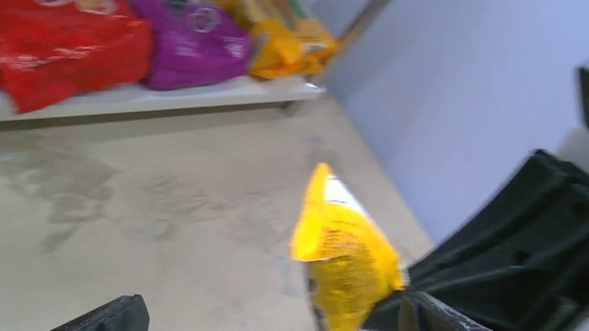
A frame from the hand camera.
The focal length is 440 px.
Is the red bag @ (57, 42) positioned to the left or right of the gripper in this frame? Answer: left
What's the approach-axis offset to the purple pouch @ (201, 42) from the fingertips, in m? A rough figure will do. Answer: about 0.36 m
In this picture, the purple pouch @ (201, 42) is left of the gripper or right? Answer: left
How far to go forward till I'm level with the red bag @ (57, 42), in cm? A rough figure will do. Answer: about 23 cm
